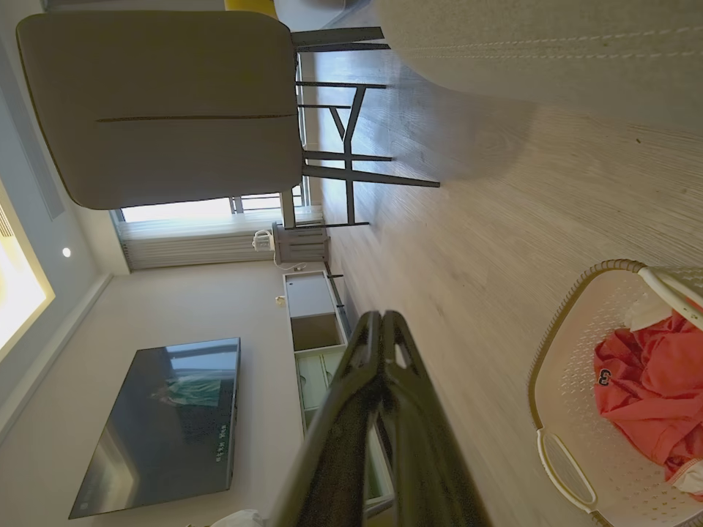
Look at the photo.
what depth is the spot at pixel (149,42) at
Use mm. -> 754 millimetres
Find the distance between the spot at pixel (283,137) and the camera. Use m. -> 0.937 metres
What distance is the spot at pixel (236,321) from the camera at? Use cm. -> 299.5 centimetres
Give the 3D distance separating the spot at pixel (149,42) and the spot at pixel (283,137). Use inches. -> 12.9 inches
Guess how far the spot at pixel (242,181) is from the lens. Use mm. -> 947 millimetres
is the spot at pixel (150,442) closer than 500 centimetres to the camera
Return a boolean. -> true
